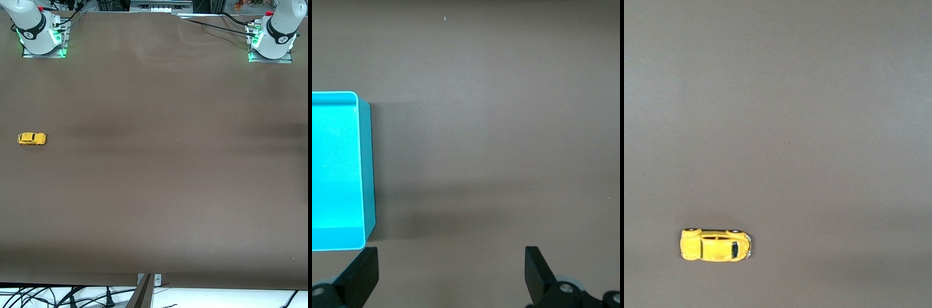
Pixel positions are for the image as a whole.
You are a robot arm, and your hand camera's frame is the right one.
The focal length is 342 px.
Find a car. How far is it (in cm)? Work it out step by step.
Position in the image: (716, 244)
Edges: (679, 244), (750, 247)
Size in pixels = √((750 − 679)² + (247 − 244)²) = 71 px
True size ≈ 10.9 cm
Distance = focal length × true size ÷ size in pixels = 342 × 10.9 ÷ 71 = 52.5 cm
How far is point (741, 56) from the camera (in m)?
0.485
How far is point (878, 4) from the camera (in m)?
0.467
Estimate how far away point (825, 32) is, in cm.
47.6
